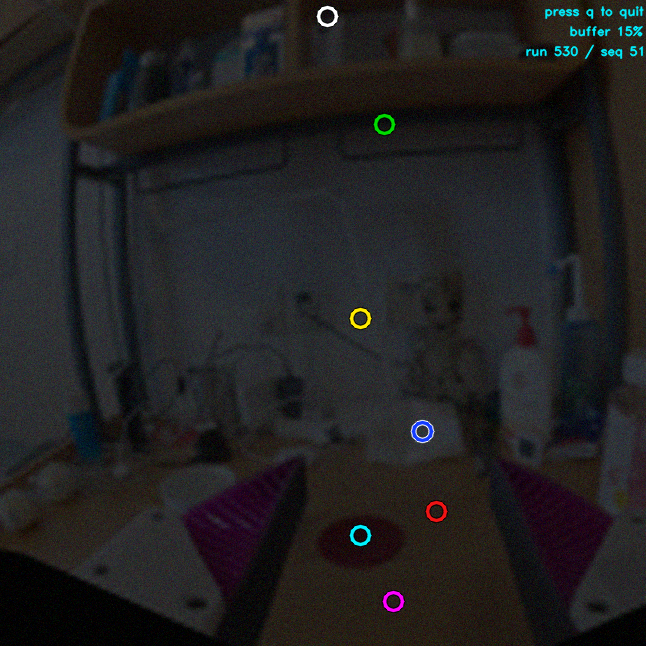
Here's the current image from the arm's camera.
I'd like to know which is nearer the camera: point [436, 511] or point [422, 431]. Point [436, 511].
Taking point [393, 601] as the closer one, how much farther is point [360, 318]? ~45.1 cm.
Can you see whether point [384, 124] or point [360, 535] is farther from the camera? Point [384, 124].
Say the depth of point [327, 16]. ~65.5 cm.
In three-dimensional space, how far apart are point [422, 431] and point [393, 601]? ~26.8 cm.
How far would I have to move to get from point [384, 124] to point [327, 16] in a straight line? ~32.8 cm.
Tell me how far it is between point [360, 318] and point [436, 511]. ~39.4 cm.
